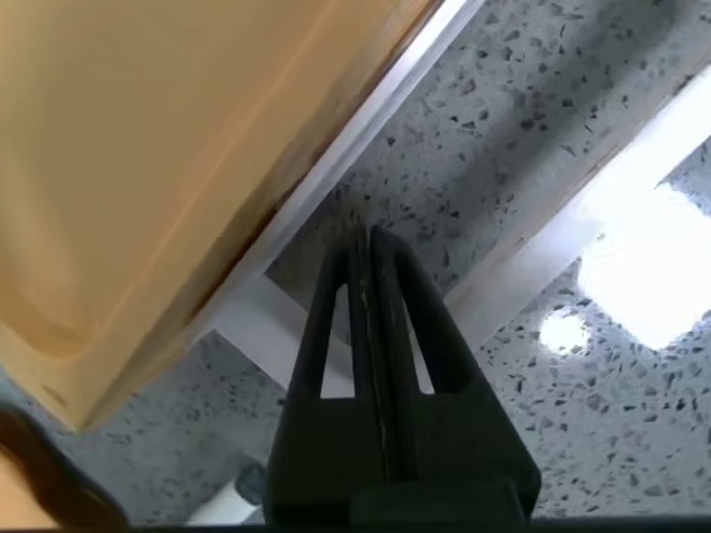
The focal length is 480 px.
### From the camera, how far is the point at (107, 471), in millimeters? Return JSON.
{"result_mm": 195}

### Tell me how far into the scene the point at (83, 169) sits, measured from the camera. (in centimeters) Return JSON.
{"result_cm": 8.2}

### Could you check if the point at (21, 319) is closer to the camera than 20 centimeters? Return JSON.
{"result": true}

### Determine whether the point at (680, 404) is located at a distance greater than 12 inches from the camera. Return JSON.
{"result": false}

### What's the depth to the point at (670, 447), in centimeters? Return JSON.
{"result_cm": 15.4}

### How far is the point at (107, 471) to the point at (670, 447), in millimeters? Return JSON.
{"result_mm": 209}

